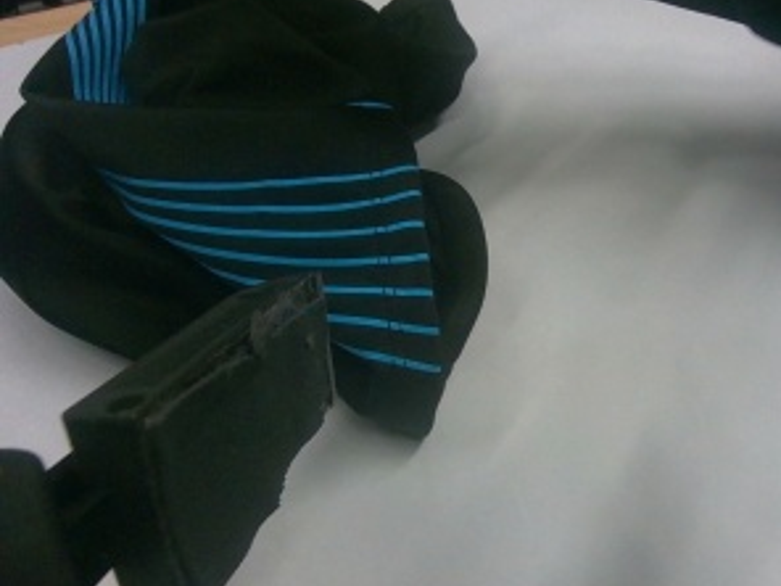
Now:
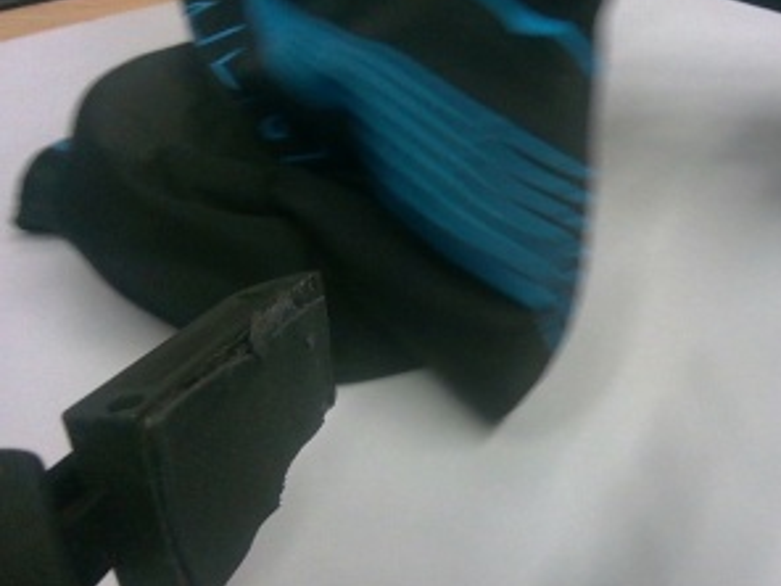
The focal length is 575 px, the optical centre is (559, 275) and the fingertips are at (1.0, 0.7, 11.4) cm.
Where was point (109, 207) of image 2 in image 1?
[36, 231]
